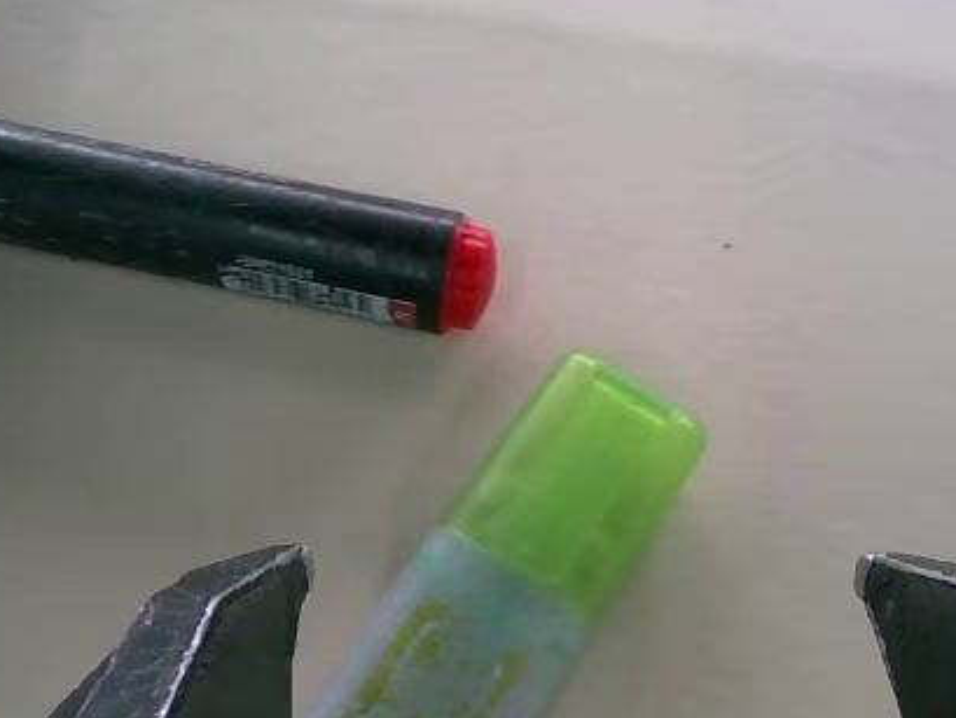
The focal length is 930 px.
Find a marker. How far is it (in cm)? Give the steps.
Pixel: (384, 260)
Edge pixels: (120, 265), (143, 151)
Size in the image = sqrt((143 - 120)^2 + (265 - 151)^2) = 116 px
Physical size: about 1.7 cm
Distance from the camera = focal length * physical size / size in the image = 930 * 1.7 / 116 = 13.6 cm
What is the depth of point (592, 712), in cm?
12.7
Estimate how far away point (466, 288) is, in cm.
13.9
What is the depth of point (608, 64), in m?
0.166
